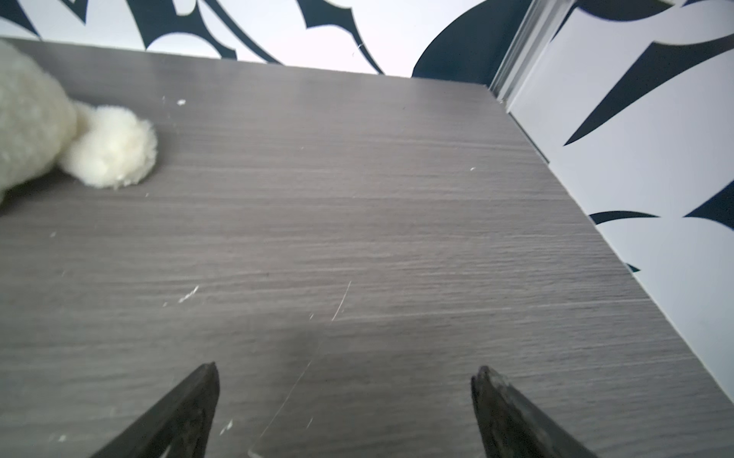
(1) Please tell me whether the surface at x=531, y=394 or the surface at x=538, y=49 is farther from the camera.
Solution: The surface at x=538, y=49
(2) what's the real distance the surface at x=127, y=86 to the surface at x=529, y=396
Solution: 44.9 centimeters
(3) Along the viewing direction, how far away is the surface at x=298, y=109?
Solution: 29.8 centimeters
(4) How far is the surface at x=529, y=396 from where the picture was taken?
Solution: 14.4 centimeters
